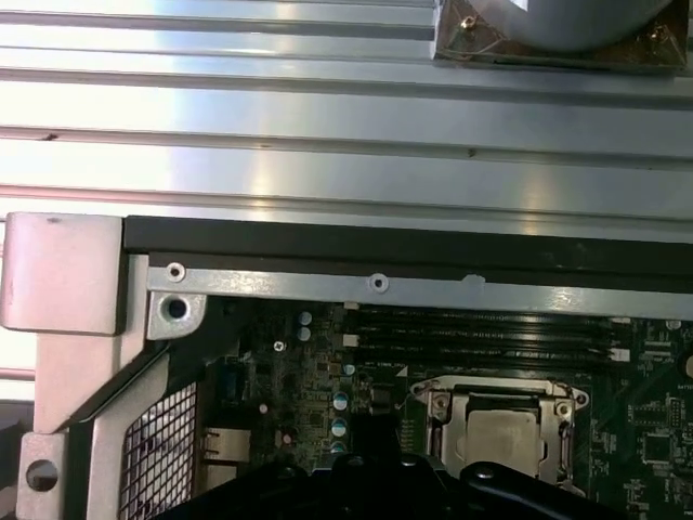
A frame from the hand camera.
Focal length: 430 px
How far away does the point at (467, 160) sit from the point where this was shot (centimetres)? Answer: 28.1 cm
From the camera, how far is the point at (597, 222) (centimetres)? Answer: 27.5 cm
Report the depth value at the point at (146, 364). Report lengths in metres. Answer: 0.120 m
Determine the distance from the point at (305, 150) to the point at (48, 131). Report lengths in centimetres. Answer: 17.6 cm
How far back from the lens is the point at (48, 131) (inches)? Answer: 11.4 in
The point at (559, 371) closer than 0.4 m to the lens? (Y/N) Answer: Y
